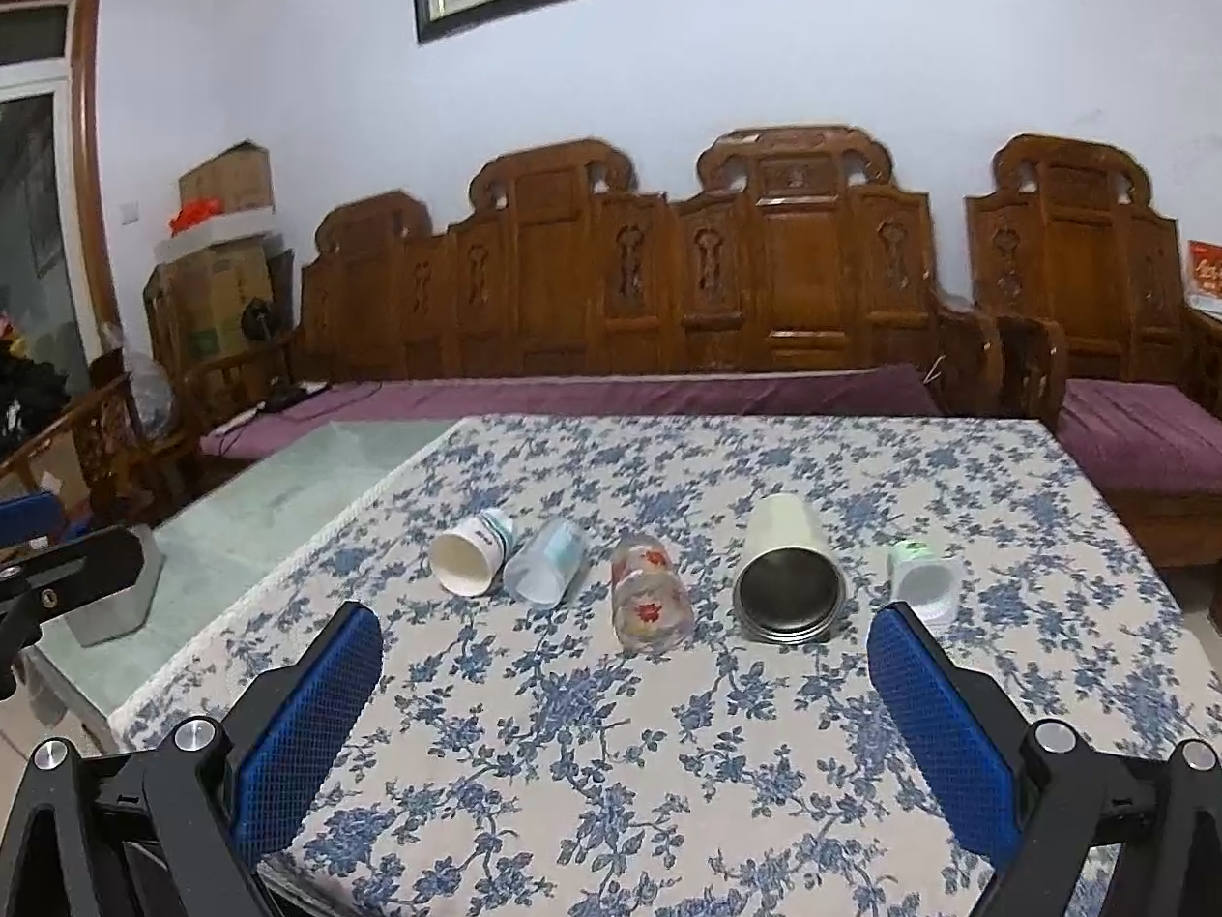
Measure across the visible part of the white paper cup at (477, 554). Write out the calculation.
Real span ≈ 6.7 cm
Endpoints: (458, 523), (494, 582)
Apparent span = sqrt((494 - 458)^2 + (582 - 523)^2) = 69 px
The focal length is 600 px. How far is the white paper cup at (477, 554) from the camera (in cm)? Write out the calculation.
Distance from the camera = focal length * real span / apparent span = 600 * 6.7 / 69 = 58.3 cm
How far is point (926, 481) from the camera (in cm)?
67.1
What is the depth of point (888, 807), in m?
0.296
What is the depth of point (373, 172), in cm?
181.3
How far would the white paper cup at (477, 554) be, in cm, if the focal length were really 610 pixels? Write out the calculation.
Distance from the camera = focal length * real span / apparent span = 610 * 6.7 / 69 = 59.2 cm
